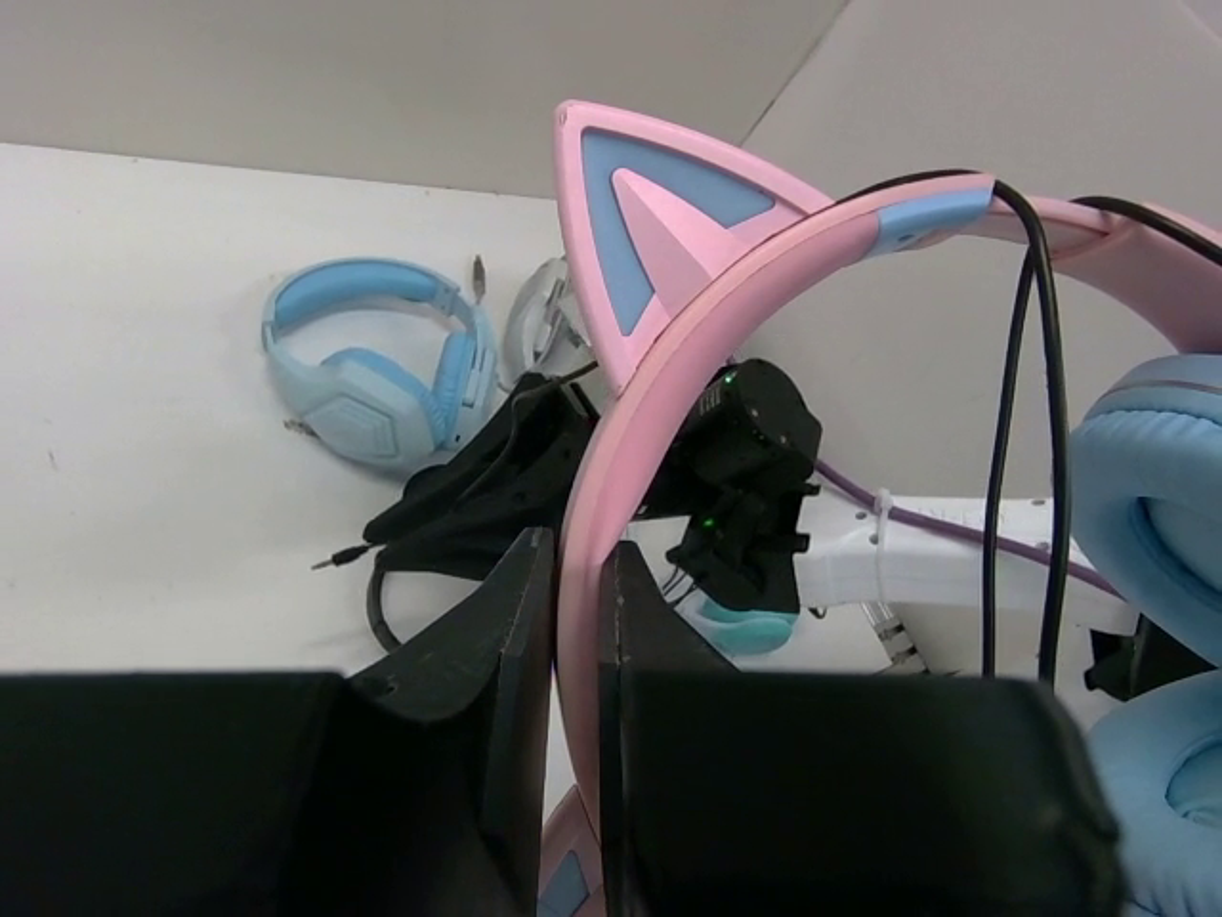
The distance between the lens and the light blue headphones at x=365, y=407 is 57 centimeters.
